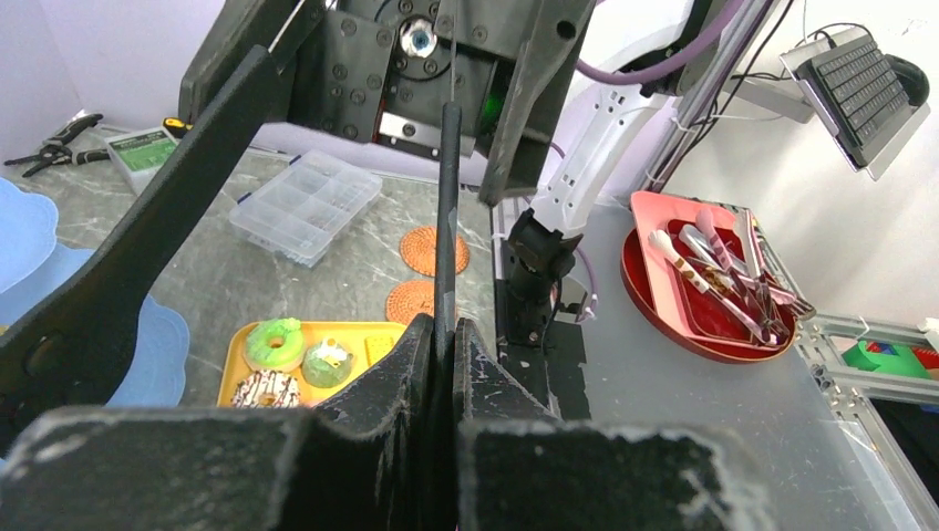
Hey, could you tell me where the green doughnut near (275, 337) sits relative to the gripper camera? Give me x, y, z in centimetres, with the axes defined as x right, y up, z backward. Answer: -22.4, -8.0, -55.2
